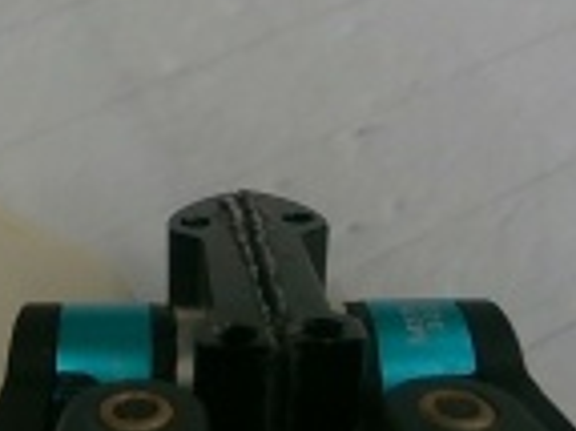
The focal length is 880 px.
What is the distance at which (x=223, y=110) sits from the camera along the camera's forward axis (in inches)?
5.06

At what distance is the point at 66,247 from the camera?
0.375 feet

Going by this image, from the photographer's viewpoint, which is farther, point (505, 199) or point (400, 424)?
point (505, 199)

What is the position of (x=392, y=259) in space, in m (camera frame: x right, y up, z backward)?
(0.013, -0.006, -0.120)

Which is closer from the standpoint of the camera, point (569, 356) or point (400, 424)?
point (400, 424)

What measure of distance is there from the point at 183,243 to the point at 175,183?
3.3cm

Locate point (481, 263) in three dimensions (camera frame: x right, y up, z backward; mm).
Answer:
(25, -6, -121)

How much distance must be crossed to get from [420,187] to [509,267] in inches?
0.63

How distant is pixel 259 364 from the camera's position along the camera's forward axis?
7.2 cm

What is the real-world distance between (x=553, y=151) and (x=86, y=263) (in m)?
0.068

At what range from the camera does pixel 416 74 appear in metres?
0.136

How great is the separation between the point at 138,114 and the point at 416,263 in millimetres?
44

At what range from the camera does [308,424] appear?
0.074 m

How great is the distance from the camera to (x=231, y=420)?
7.3 cm

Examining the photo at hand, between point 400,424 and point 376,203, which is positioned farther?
point 376,203

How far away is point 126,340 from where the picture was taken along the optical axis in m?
0.075

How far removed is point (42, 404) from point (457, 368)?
35 mm

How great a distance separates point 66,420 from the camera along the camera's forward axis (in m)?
0.063

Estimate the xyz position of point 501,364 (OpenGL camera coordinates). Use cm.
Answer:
(1.8, -1.3, -7.8)

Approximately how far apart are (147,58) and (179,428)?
8.0 cm

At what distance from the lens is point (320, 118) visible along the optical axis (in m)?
0.130
